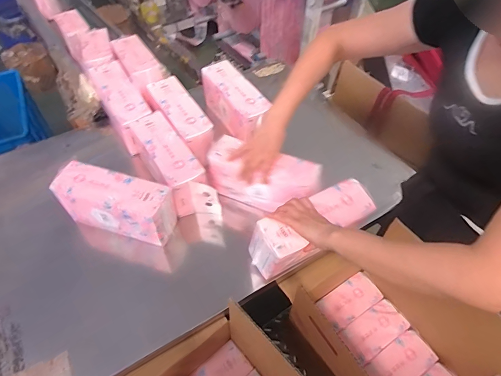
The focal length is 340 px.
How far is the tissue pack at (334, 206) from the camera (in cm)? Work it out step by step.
Edges: (251, 258), (368, 193)
True size ≈ 28.7 cm
Size in pixels = √((368 − 251)² + (258 − 193)²) = 134 px
Depth = focal length × true size ÷ size in pixels = 340 × 28.7 ÷ 134 = 72.8 cm
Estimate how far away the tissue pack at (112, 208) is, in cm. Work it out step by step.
Edges: (50, 183), (177, 219)
True size ≈ 30.6 cm
Size in pixels = √((177 − 50)² + (219 − 183)²) = 132 px
Depth = focal length × true size ÷ size in pixels = 340 × 30.6 ÷ 132 = 78.8 cm
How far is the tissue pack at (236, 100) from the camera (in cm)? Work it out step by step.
Edges: (201, 70), (256, 124)
True size ≈ 23.3 cm
Size in pixels = √((256 − 201)² + (124 − 70)²) = 77 px
Depth = focal length × true size ÷ size in pixels = 340 × 23.3 ÷ 77 = 102.9 cm
